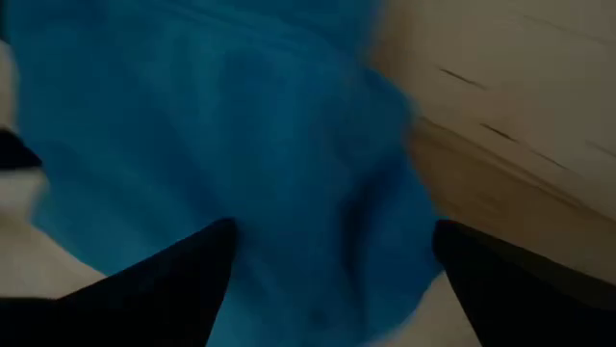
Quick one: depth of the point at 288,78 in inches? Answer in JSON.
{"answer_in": 4.3}
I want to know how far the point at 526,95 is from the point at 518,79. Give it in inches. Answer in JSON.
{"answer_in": 0.2}
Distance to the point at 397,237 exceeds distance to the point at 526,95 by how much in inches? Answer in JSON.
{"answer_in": 0.9}
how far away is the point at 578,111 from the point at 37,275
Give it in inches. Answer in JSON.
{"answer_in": 12.9}
